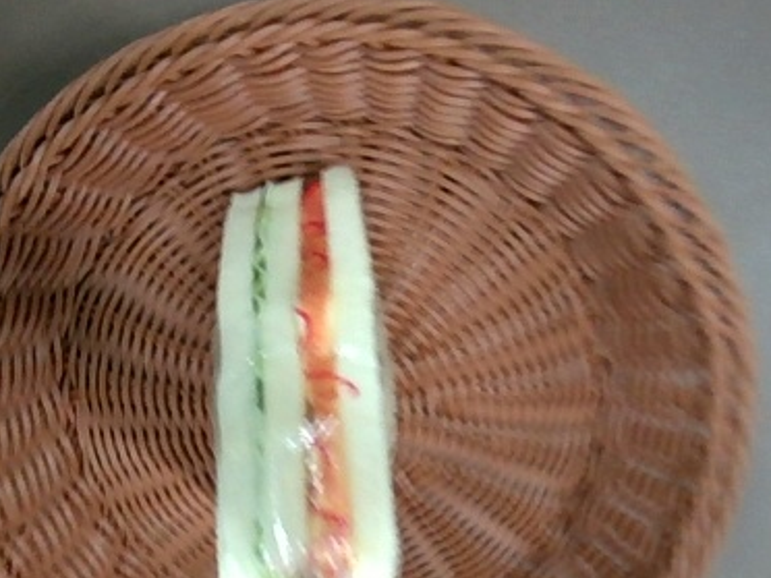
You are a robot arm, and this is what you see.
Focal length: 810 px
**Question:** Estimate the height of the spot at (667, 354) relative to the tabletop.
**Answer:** Approximately 1.7 inches.

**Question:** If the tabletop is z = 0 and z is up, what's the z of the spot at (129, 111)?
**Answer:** Approximately 2.0 inches.

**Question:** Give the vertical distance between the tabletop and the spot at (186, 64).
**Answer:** Approximately 2.2 inches.

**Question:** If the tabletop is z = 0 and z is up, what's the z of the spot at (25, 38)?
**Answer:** Approximately 0.0 inches.

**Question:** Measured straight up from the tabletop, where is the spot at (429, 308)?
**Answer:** Approximately 0.6 inches.

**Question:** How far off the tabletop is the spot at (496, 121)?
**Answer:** Approximately 1.5 inches.

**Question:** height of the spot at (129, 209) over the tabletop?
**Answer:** Approximately 0.6 inches.

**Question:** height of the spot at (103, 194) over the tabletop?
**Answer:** Approximately 1.0 inches.

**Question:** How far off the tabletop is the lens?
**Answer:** Approximately 12.7 inches.

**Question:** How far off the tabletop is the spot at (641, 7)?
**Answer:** Approximately 0.0 inches.

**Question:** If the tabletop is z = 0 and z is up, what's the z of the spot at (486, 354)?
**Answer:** Approximately 0.7 inches.

